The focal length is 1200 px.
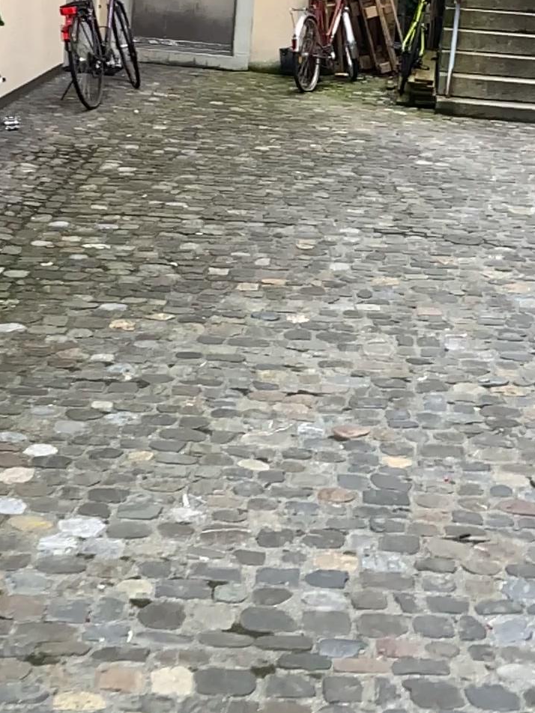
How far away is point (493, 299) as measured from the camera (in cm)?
479

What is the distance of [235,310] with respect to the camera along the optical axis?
4.53 meters

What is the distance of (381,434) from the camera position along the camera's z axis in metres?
3.58

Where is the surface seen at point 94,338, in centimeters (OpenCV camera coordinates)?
(-60, -6, 418)

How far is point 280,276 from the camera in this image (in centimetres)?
494

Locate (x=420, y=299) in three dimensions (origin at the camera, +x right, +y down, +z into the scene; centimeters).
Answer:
(61, -23, 475)

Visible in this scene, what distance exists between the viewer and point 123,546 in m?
2.94

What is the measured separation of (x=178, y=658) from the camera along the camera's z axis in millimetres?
2550

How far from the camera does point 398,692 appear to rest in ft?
8.16

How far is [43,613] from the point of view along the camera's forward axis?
2.67 m

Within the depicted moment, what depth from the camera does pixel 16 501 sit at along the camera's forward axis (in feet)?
10.2
